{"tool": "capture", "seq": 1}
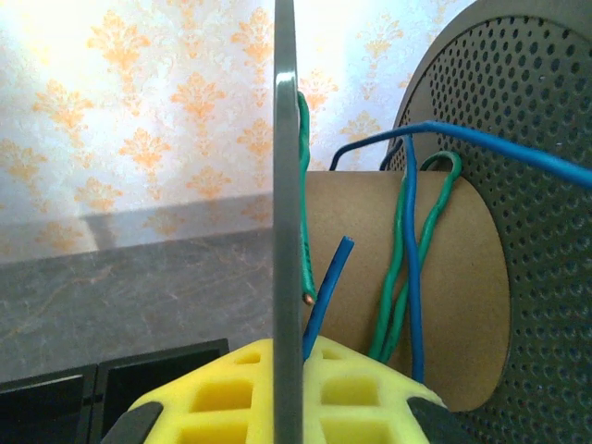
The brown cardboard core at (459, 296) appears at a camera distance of 13.3 cm.
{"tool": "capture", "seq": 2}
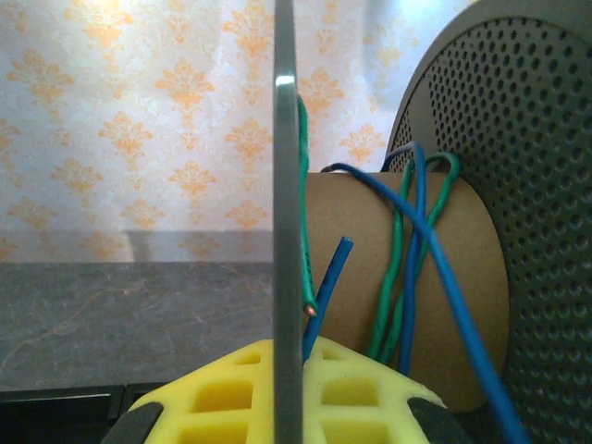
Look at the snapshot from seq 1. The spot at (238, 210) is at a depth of 55.1 cm.
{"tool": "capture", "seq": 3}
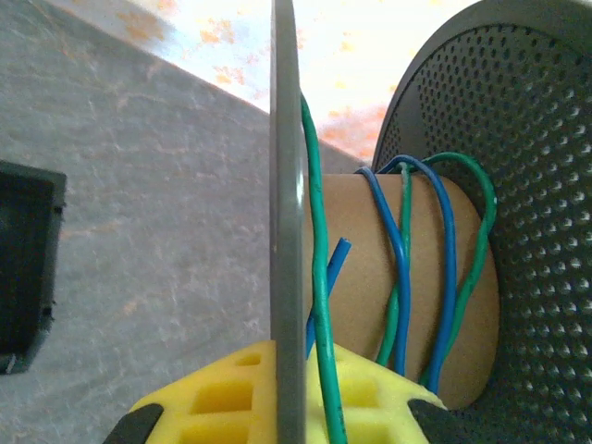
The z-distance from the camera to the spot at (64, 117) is 41.0 cm.
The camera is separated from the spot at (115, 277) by 43.1 cm.
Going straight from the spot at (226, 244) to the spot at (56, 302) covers 24.0 cm.
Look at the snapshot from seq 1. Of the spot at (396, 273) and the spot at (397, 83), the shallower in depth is the spot at (396, 273).
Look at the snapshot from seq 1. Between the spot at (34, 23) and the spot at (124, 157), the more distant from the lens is the spot at (124, 157).
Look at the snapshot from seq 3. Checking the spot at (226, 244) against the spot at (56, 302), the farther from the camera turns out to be the spot at (226, 244).
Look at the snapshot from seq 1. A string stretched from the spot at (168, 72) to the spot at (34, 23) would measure 12.1 cm.
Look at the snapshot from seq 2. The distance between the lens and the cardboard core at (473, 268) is 13.0 cm.
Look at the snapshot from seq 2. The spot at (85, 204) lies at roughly 48.0 cm from the camera.
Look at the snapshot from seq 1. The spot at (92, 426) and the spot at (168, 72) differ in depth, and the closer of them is the spot at (92, 426).
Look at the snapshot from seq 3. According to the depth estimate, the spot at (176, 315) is 48.4 cm from the camera.
